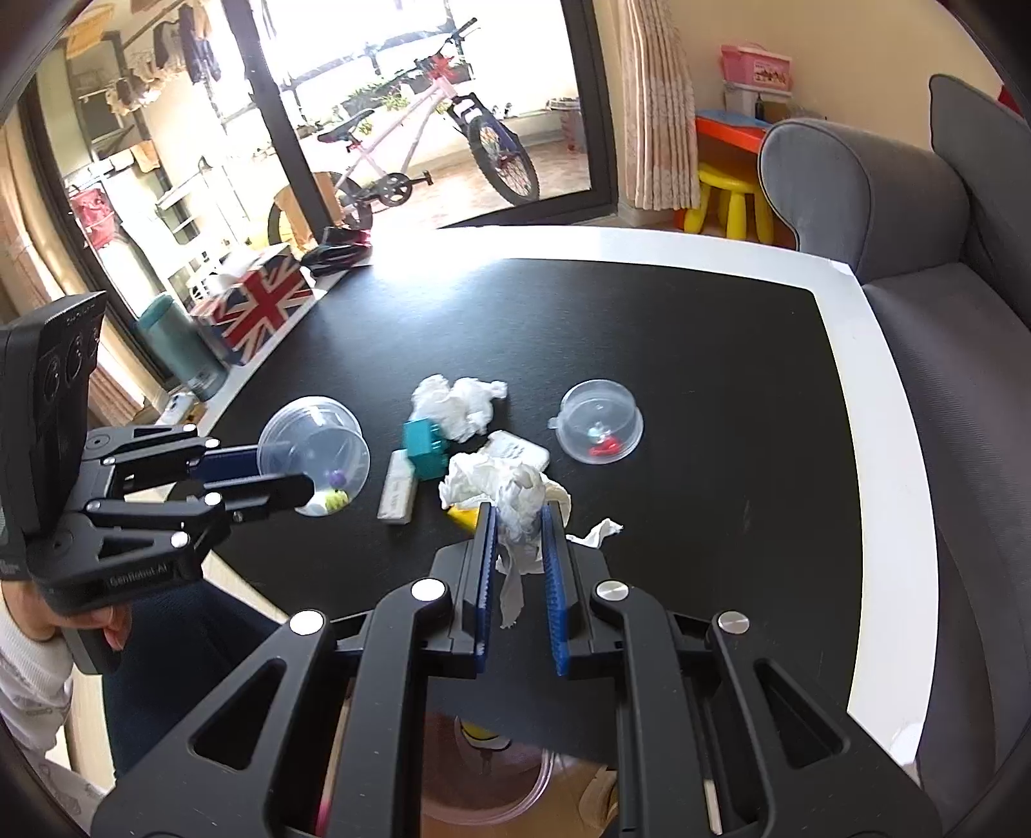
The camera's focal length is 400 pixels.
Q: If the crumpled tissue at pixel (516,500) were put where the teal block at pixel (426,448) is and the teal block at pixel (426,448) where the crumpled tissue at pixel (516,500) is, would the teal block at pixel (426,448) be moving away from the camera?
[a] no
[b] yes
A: a
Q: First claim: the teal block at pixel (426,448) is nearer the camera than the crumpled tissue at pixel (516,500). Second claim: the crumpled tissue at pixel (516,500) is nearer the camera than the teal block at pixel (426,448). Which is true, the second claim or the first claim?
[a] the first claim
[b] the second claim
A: b
